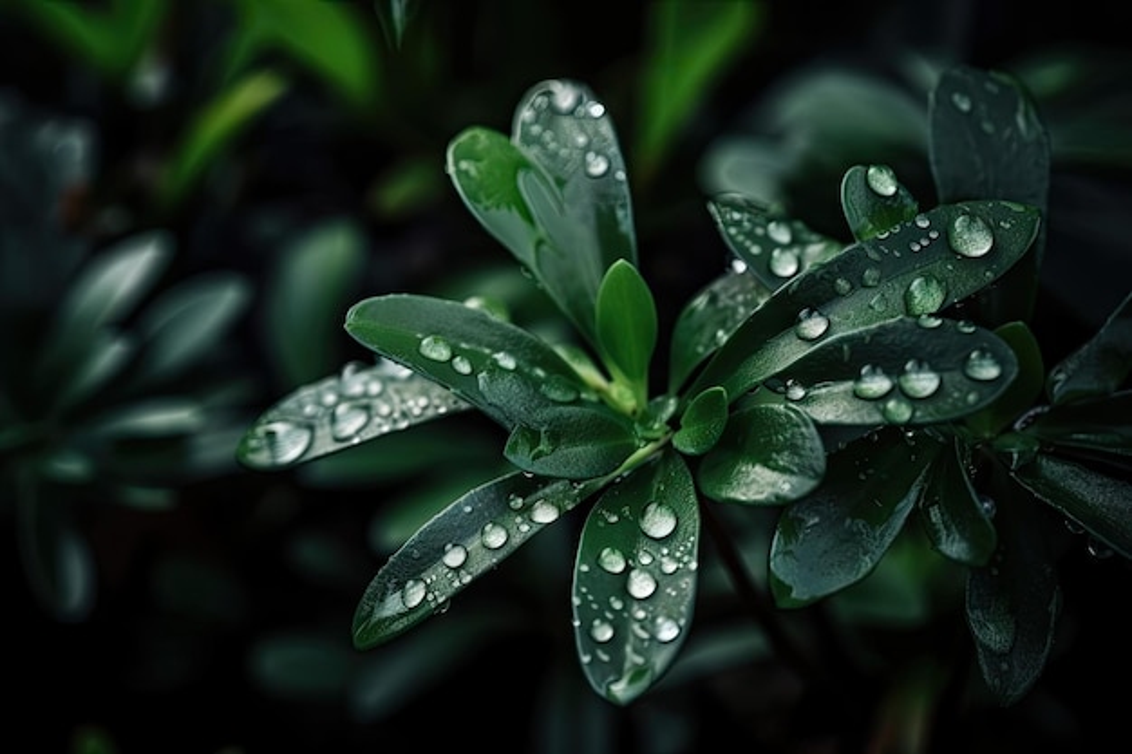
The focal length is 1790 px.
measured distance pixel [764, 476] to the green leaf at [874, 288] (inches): 1
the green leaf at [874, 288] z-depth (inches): 8
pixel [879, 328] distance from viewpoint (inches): 7
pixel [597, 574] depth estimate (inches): 8
